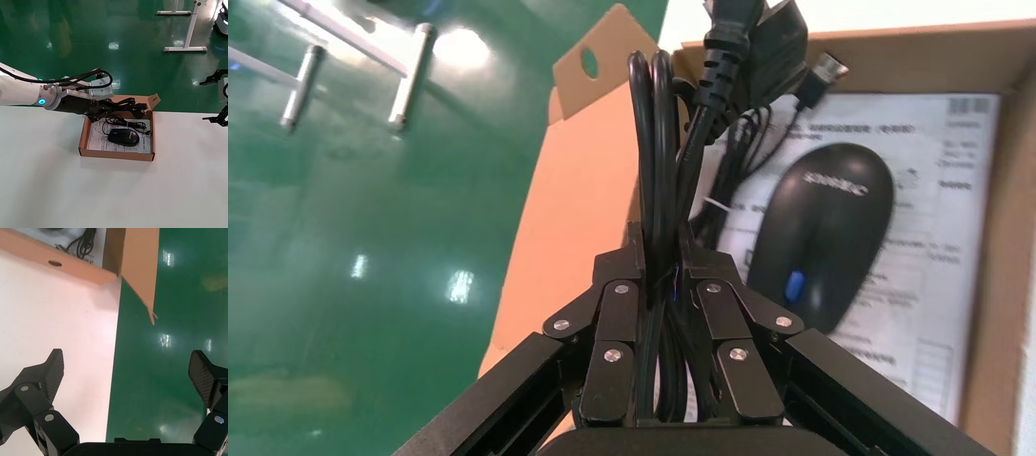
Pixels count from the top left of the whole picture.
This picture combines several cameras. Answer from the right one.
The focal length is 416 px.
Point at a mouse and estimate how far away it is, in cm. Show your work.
Pixel: (830, 223)
Endpoints: (769, 206), (875, 254)
Size in the image = sqrt((875 - 769)^2 + (254 - 206)^2) = 116 px
True size: about 6.0 cm
Depth = focal length * true size / size in the image = 416 * 6.0 / 116 = 21.5 cm
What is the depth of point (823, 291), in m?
0.217
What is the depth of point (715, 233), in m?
0.262
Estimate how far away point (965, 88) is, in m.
0.217
